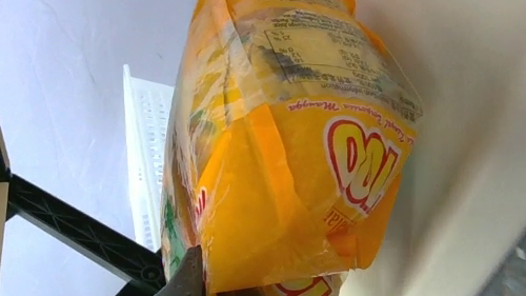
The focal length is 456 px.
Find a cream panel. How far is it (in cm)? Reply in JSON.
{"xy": [509, 109], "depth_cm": 12.5}
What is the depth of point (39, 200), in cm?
35.3
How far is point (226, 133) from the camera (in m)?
0.107
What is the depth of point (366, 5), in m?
0.189
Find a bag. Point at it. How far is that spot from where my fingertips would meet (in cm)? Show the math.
Where the fingertips would meet: pixel (211, 257), depth ≈ 15.0 cm
Bag: pixel (288, 162), depth ≈ 10.5 cm
Forward = object depth − fingertip depth = 10.5 − 15.0 = -4.5 cm
Right of the fingertips ≈ 1.8 cm
Down from the fingertips ≈ -2.7 cm
Straight-line distance = √(forward² + right² + down²) = √((-4.5)² + 1.8² + (-2.7)²) = 5.5 cm
